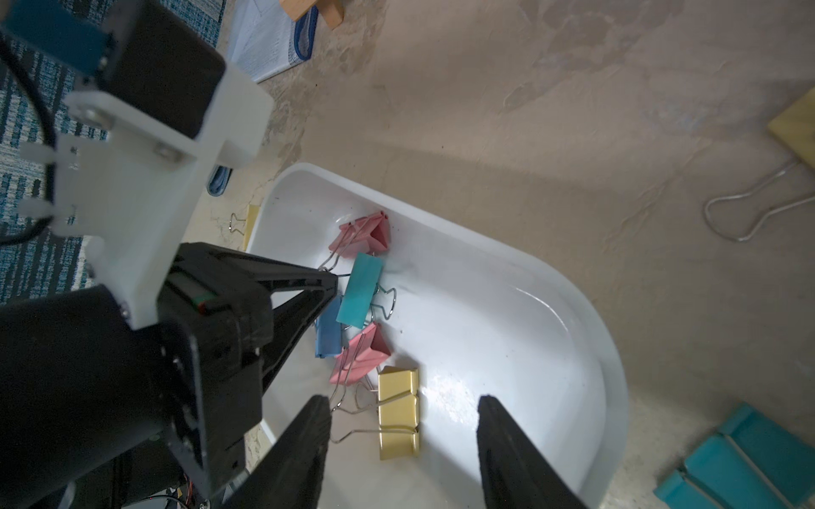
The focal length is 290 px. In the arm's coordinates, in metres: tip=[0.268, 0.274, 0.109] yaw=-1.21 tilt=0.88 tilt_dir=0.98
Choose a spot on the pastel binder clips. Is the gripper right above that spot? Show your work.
Pastel binder clips: pixel (360, 315)
Spot straight below the gripper: (495, 372)
Offset right in the image ≈ -0.093 m
Offset up in the image ≈ 0.031 m
Image right, in the arm's axes = (cos(yaw), sin(yaw)) = (cos(-1.21), sin(-1.21)) = (0.353, -0.936)
Image up, in the arm's axes = (-sin(yaw), cos(yaw)) = (0.936, 0.353)
Move = offset right × image right + offset up × image up = -0.093 × (0.353, -0.936) + 0.031 × (0.936, 0.353) = (-0.004, 0.098) m
Target = tip + move = (0.268, 0.274) + (-0.004, 0.098) = (0.264, 0.372) m
Length of the move = √((-0.004)² + 0.098²) = 0.098 m
Lined up (within 0.02 m)? 0.098 ≥ 0.02, so no
